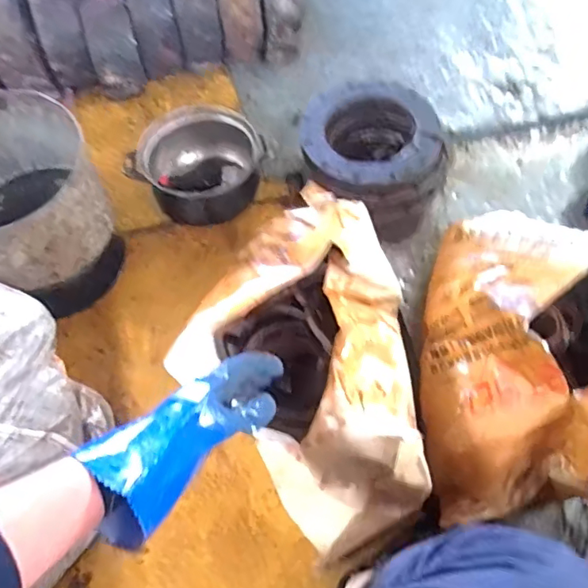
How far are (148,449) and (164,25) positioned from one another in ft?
2.916

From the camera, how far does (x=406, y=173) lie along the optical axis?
0.894m

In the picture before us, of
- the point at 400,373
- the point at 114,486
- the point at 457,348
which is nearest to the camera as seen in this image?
the point at 114,486

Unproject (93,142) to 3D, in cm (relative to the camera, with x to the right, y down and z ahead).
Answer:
(-41.4, -31.3, 112.5)

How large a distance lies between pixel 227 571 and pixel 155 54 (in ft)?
3.134

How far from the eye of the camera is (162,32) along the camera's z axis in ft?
3.430

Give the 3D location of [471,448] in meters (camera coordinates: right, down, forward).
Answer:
(0.240, 0.209, 0.739)

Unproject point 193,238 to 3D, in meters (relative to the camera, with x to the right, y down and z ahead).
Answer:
(-0.187, -0.103, 1.021)

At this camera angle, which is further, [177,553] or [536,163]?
[536,163]

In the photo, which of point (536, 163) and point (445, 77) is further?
point (445, 77)

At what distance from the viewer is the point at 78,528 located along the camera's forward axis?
392 mm

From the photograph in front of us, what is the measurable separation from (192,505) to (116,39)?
0.841 meters

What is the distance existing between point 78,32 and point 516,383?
95.3 cm

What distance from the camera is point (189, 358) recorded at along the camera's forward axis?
625 millimetres

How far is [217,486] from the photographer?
82.5 cm

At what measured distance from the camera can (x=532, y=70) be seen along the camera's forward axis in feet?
4.023

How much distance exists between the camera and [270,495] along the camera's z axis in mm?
815

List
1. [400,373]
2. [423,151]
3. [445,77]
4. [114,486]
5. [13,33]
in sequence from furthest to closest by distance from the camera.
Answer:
[445,77]
[13,33]
[423,151]
[400,373]
[114,486]

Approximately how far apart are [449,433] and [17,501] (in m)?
0.568

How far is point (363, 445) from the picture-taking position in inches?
23.45

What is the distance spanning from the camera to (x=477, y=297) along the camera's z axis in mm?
740

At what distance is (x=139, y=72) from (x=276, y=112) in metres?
0.281

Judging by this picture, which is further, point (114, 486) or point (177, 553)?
point (177, 553)
